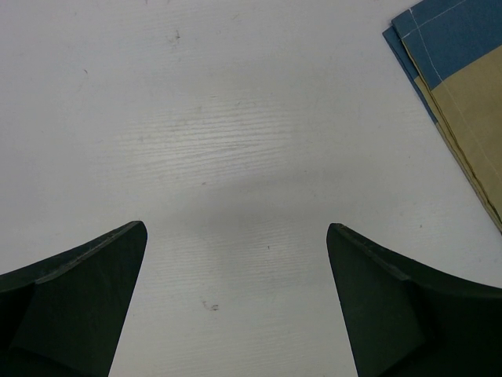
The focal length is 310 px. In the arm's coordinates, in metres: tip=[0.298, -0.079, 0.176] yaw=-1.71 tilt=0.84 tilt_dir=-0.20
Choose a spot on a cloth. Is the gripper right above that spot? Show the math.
Cloth: at (445, 42)
Where the gripper would land: (232, 203)
Gap right in the picture ≈ 0.211 m
Gap up in the picture ≈ 0.159 m
Picture right, in the arm's axes = (cos(yaw), sin(yaw)) = (cos(-1.71), sin(-1.71)) = (-0.139, -0.990)
Picture up, in the arm's axes = (-sin(yaw), cos(yaw)) = (0.990, -0.139)
Move = gap right * picture right + gap up * picture up = 0.211 * (-0.139, -0.990) + 0.159 * (0.990, -0.139) = (0.128, -0.231) m
Target = tip + move = (0.298, -0.079) + (0.128, -0.231) = (0.426, -0.310) m
Distance to move = sqrt(0.128^2 + (-0.231)^2) = 0.264 m
Lined up (within 0.02 m)? 0.264 >= 0.02, so no
